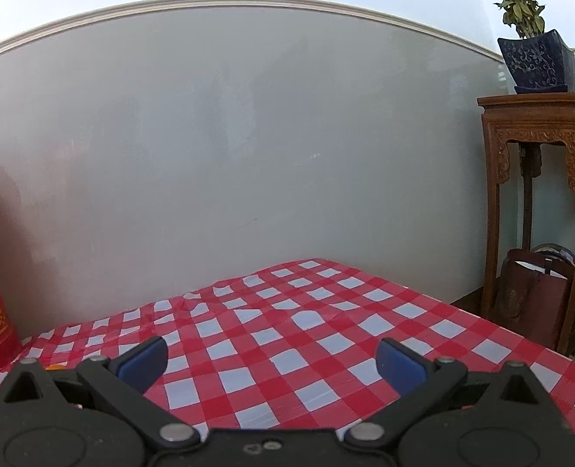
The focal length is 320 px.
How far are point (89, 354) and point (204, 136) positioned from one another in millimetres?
391

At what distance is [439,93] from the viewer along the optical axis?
0.746 metres

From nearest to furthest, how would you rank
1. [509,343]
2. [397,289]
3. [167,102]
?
1. [509,343]
2. [397,289]
3. [167,102]

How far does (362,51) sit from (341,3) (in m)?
0.140

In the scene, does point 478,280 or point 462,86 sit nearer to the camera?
point 462,86

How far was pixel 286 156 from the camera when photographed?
593mm

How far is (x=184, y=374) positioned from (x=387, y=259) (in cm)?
54.6

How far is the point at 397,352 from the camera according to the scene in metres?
0.107

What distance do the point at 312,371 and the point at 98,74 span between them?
0.556 metres

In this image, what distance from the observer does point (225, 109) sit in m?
0.537

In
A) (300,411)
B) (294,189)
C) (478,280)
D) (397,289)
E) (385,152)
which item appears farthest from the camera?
(478,280)

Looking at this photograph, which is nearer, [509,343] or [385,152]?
[509,343]

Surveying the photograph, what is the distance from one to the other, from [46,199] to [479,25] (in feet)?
4.506

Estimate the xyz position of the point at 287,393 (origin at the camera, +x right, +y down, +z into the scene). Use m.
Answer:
(0.001, 0.139, 0.258)

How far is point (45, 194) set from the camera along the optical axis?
42.4 centimetres

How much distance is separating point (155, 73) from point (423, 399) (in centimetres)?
58.4

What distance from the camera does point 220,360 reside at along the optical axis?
1.049ft

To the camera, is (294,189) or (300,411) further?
(294,189)

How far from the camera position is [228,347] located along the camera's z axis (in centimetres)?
34.5

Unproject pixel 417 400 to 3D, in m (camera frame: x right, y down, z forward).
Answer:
(0.031, 0.038, 0.064)

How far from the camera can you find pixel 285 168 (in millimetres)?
595

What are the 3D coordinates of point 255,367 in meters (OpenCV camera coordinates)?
(-0.031, 0.133, 0.301)

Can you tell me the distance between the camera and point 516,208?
948 millimetres
